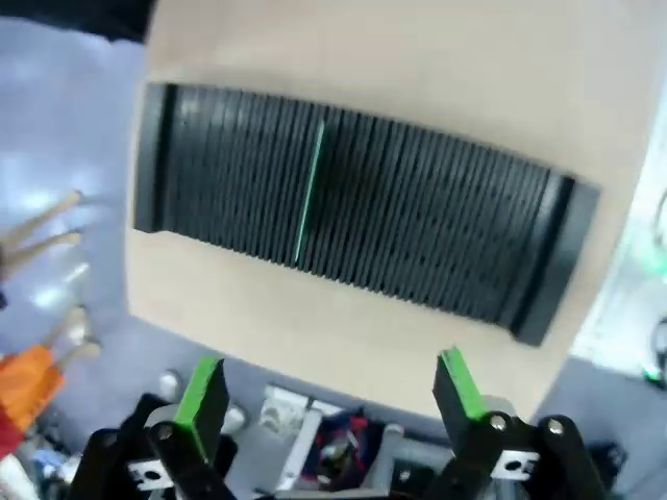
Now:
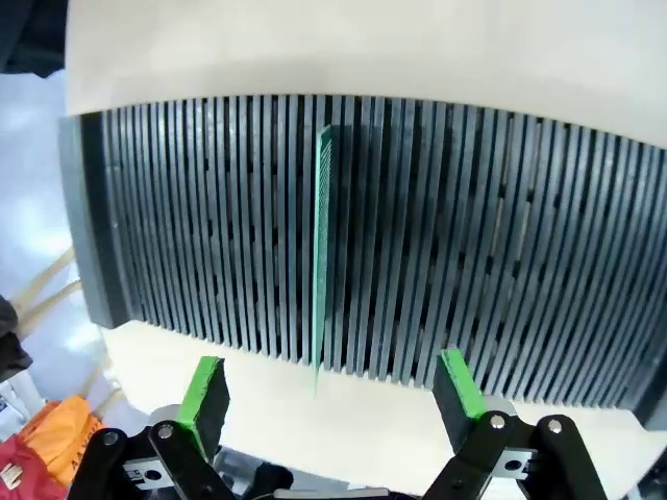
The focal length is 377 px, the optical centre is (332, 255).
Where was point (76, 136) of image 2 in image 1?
[161, 97]
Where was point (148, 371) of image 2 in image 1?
[159, 278]
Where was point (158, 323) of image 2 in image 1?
[187, 232]
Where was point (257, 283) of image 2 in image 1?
[265, 210]
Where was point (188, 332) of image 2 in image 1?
[208, 240]
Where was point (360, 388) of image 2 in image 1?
[317, 290]
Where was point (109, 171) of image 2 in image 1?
[177, 125]
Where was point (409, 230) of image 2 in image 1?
[359, 187]
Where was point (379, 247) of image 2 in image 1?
[342, 195]
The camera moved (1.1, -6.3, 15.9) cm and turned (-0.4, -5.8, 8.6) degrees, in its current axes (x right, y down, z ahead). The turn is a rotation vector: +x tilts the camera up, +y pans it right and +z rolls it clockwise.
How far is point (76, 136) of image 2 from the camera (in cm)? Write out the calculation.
Same point in image 1: (161, 97)
Lens distortion: too large to triangulate
Estimated depth: about 22.1 cm
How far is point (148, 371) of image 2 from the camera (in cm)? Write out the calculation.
Same point in image 1: (159, 278)
Lens distortion: too large to triangulate
Estimated depth: about 35.8 cm
